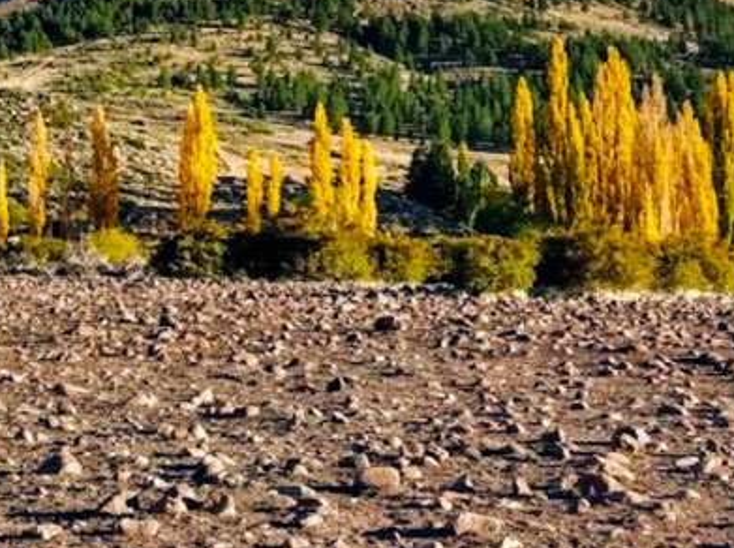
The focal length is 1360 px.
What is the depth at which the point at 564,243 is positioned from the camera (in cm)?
2815

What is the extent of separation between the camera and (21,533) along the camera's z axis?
6489mm

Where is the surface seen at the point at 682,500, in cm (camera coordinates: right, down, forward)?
(165, 117, 755)

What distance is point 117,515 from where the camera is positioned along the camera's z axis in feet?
22.5

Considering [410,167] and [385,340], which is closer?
[385,340]

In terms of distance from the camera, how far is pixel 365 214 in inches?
2204

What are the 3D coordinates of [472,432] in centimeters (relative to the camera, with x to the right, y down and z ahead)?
(69, 105, 940)

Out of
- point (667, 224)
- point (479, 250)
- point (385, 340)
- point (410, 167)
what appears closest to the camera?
point (385, 340)

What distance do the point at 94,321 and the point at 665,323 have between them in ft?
24.3

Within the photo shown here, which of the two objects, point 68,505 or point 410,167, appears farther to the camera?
point 410,167

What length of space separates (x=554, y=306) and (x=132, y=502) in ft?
49.1

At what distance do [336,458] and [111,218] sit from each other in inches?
1639

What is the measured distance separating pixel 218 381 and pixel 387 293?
40.6 feet

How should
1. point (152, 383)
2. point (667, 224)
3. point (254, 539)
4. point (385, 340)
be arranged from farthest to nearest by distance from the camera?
point (667, 224), point (385, 340), point (152, 383), point (254, 539)

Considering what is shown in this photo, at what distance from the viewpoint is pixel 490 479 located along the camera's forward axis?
794 cm

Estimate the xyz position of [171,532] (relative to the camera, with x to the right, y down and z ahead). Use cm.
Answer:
(-94, 123, 662)

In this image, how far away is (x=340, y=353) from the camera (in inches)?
545

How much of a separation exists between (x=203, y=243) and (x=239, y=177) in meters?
41.2

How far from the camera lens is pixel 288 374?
12.2 m

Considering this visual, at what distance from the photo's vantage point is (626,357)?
14.0m

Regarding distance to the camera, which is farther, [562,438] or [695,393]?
[695,393]

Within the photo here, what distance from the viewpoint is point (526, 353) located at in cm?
1419

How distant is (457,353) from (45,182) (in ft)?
125
